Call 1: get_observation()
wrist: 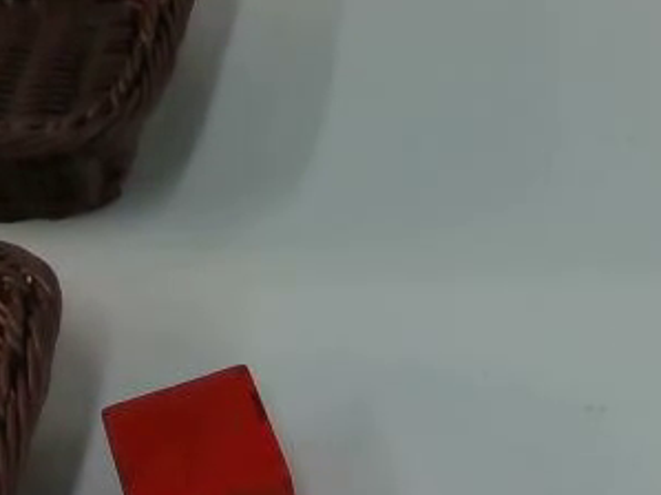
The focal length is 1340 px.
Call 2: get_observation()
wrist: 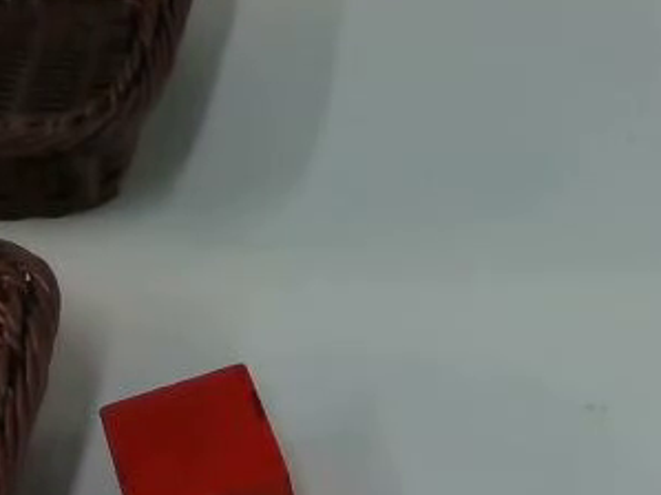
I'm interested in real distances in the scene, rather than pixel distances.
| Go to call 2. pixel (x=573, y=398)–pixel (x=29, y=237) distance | 9.2 in |
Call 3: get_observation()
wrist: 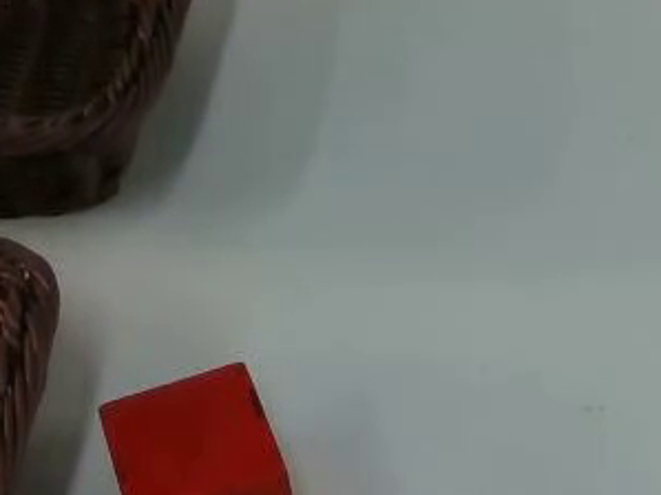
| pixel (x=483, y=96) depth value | 23.7 in |
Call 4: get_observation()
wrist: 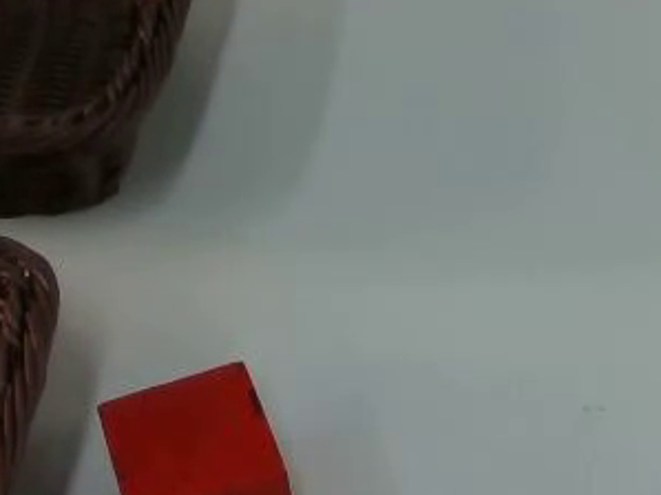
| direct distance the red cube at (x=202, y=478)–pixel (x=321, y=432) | 3.0 in |
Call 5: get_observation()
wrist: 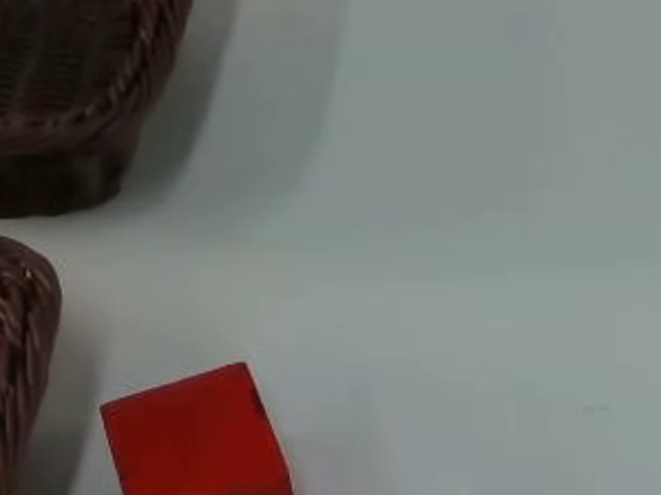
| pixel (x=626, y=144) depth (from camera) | 22.5 in |
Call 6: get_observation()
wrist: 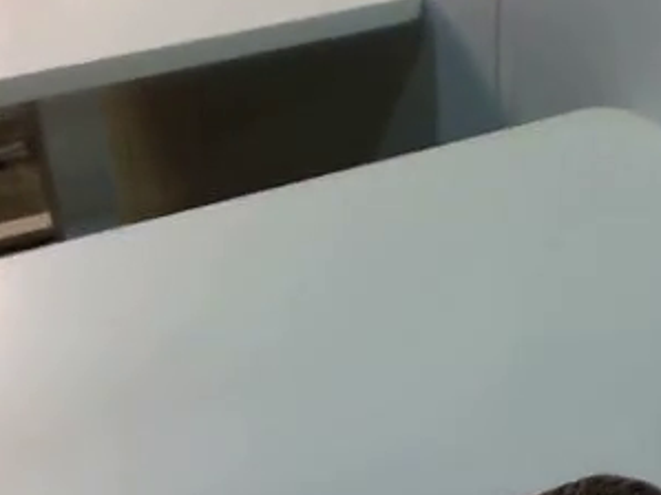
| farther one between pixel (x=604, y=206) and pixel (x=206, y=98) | pixel (x=206, y=98) |
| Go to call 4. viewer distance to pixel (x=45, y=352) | 17.8 in |
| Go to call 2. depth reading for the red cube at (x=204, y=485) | 16.2 in |
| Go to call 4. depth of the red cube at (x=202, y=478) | 16.2 in |
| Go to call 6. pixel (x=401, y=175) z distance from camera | 40.4 in |
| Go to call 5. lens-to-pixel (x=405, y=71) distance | 24.5 in |
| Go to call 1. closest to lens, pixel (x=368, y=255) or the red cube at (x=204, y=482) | the red cube at (x=204, y=482) |
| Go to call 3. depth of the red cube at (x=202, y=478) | 16.2 in |
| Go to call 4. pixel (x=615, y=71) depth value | 23.9 in |
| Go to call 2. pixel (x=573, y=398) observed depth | 18.8 in |
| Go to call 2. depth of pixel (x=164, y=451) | 16.6 in |
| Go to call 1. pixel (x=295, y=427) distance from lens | 19.1 in |
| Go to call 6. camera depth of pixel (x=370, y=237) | 37.0 in |
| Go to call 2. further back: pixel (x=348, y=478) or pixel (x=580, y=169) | pixel (x=580, y=169) |
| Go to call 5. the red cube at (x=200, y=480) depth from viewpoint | 16.2 in |
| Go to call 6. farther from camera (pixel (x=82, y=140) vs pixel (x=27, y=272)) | pixel (x=82, y=140) |
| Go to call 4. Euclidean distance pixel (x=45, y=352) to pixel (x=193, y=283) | 3.9 in |
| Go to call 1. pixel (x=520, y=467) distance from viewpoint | 18.1 in |
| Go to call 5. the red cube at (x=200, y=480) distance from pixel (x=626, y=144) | 10.2 in |
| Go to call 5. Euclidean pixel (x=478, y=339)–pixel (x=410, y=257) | 2.0 in |
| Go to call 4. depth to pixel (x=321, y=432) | 18.9 in |
